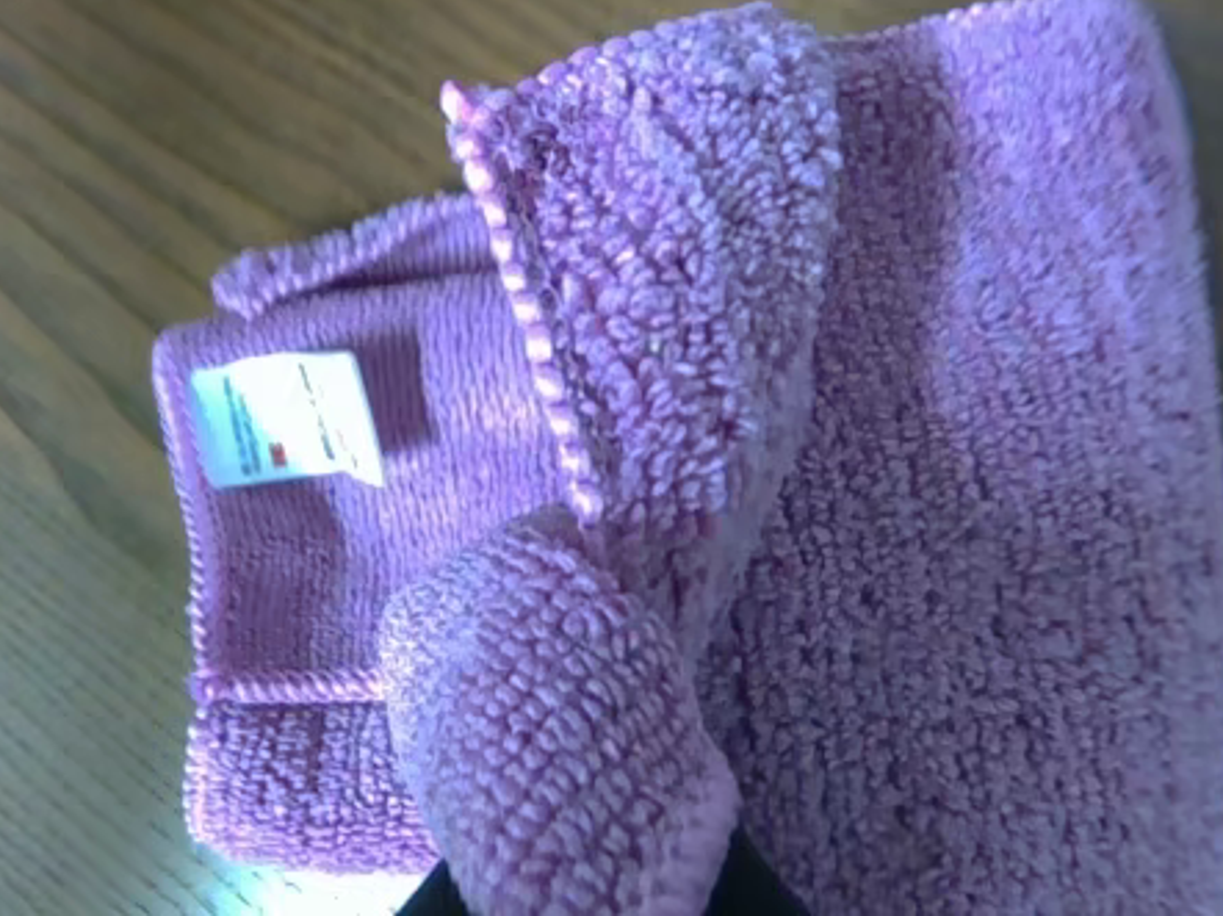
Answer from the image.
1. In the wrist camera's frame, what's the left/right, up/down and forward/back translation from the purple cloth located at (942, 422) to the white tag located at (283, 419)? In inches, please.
Left by 3.7 inches, then up by 0.0 inches, then forward by 1.3 inches.
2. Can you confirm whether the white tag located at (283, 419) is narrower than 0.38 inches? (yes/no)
No.
